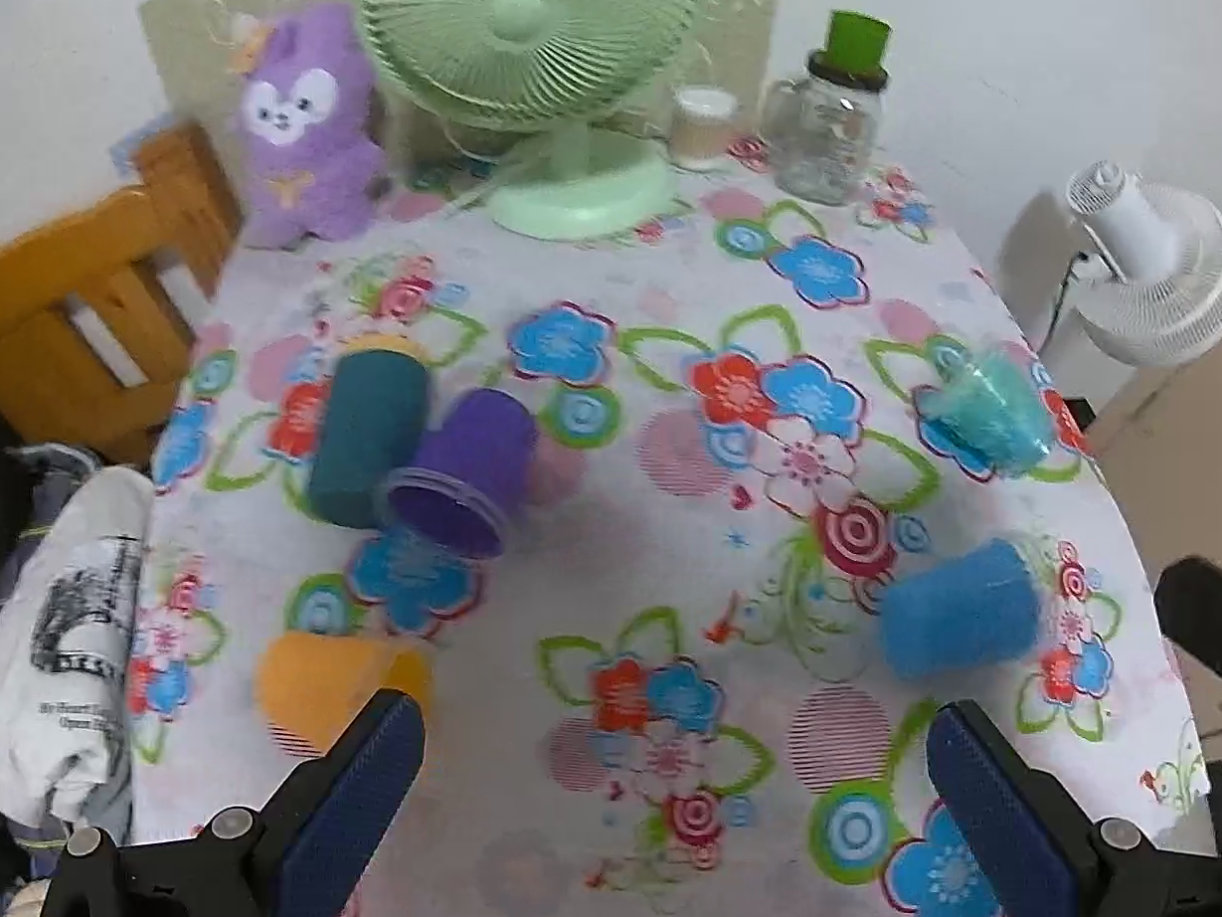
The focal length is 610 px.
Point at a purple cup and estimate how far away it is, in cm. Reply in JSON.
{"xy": [463, 487], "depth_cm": 27.7}
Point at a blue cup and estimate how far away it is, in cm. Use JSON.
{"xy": [965, 614], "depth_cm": 27.8}
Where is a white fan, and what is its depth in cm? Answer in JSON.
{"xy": [1170, 294], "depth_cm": 54.8}
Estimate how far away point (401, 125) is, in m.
0.469
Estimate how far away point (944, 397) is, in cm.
37.0
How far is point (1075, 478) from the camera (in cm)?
39.4
